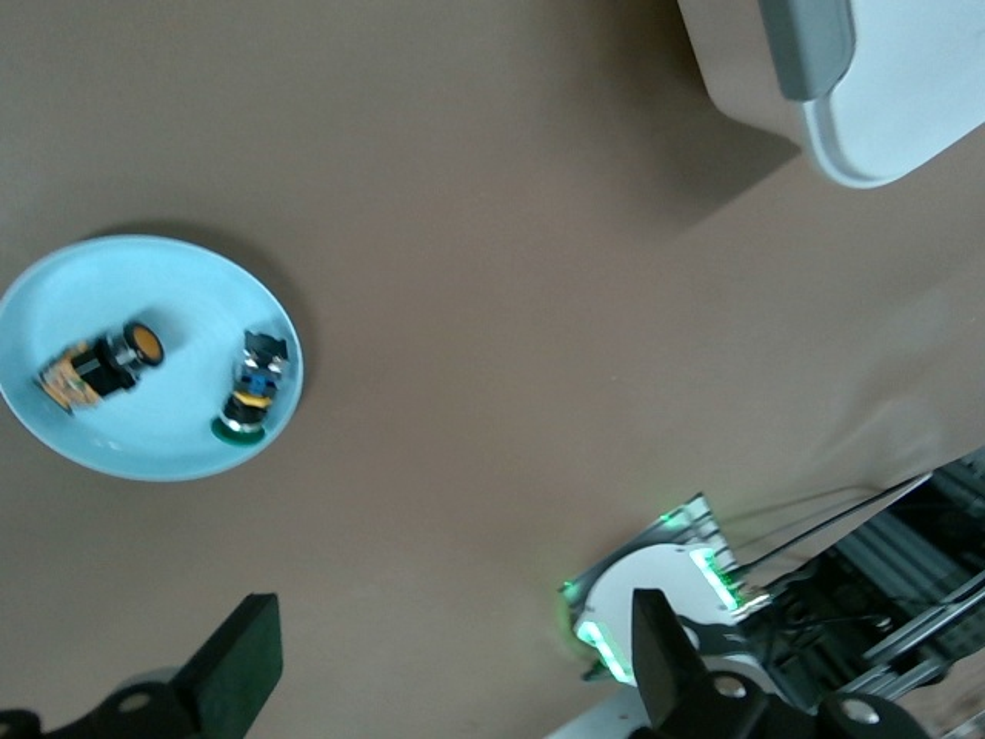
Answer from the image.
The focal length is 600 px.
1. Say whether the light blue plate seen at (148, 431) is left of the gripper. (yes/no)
Yes
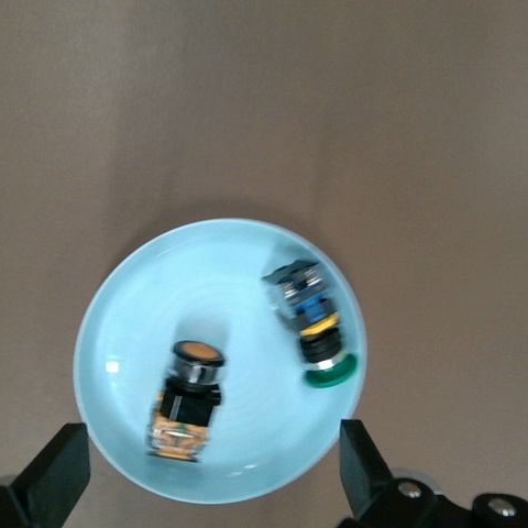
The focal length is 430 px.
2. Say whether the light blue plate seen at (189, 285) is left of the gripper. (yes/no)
Yes
